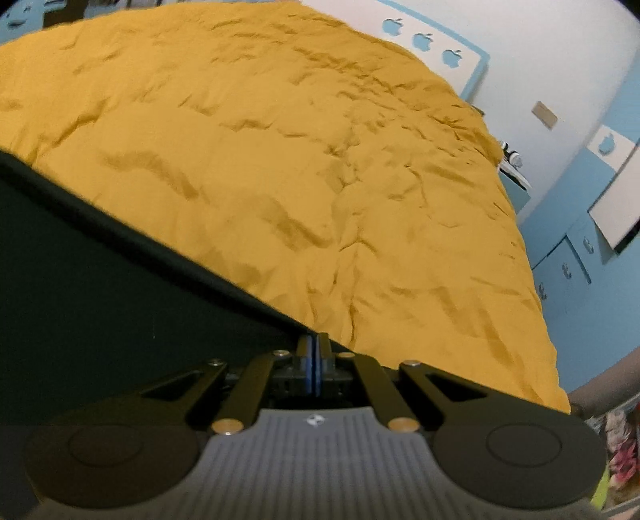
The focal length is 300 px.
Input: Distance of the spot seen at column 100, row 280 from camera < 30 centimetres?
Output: yes
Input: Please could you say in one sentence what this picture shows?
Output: The picture shows a black and grey gripper at the edge of a dark cloth, in front of a bed with a yellow cover in a room with light blue furniture.
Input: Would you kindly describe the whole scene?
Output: A bed with a wrinkled yellow cover fills much of a bedroom, with a white and blue headboard at its far end and light blue furniture to the right. A dark cloth lies on the left, reaching to the closed tips of a black and grey gripper at the bottom. Some colourful items are partly visible in the lower right corner.
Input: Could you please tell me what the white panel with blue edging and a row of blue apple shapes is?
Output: It looks like the headboard of a bed.
